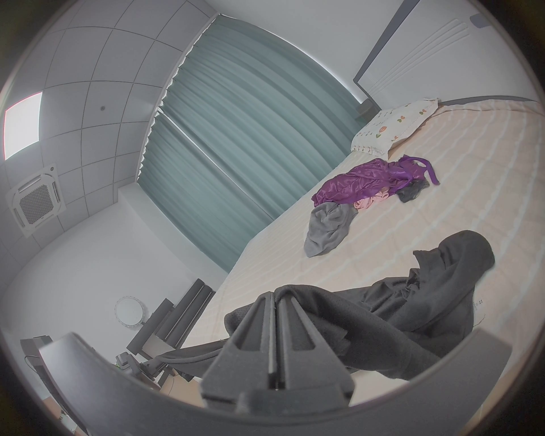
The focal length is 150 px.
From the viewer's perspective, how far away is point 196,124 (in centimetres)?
161.0

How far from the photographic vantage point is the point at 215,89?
4.456 ft

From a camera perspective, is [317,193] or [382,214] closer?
[382,214]

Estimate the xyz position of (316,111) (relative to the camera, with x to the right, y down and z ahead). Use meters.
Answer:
(0.454, -1.097, 1.283)

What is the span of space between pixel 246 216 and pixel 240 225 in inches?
8.19

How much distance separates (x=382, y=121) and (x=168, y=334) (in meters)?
3.29

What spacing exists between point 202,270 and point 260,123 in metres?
2.56

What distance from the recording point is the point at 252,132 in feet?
4.99

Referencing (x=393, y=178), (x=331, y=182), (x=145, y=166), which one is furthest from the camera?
(x=145, y=166)

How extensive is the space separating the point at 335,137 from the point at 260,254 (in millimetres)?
1379

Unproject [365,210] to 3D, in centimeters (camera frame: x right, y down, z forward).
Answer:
(32.3, -2.8, 45.8)

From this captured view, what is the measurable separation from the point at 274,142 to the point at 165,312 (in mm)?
2779

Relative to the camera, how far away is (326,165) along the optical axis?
4.931 ft

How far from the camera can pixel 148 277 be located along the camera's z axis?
1.95m

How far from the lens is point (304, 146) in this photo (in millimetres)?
1468

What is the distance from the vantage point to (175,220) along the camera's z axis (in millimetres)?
2507

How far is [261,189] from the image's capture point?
181.3cm

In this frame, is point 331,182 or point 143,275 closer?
point 331,182

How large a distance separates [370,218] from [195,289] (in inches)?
107.87

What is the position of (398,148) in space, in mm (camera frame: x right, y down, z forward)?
(583, -324, 509)

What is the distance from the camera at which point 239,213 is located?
205.4 centimetres

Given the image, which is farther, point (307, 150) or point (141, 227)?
point (141, 227)

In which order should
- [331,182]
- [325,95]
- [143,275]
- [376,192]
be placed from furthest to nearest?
[143,275] → [325,95] → [331,182] → [376,192]
